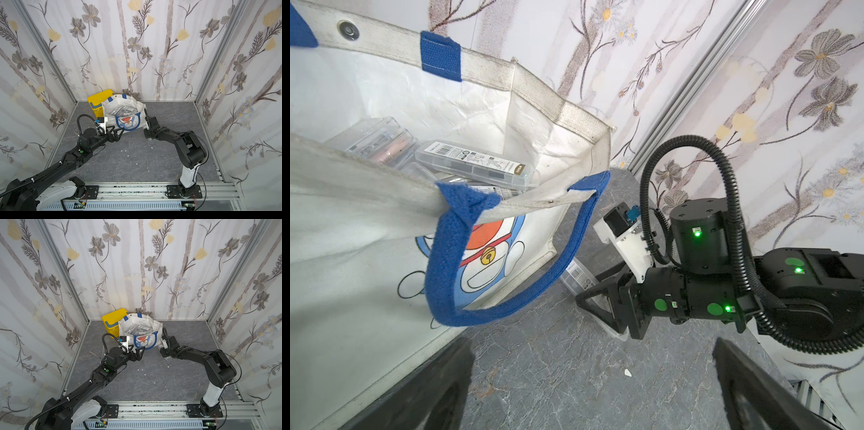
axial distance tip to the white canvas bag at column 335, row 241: 36 millimetres
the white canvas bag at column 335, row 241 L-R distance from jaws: 125 millimetres left
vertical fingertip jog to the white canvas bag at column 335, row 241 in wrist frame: 23 millimetres up
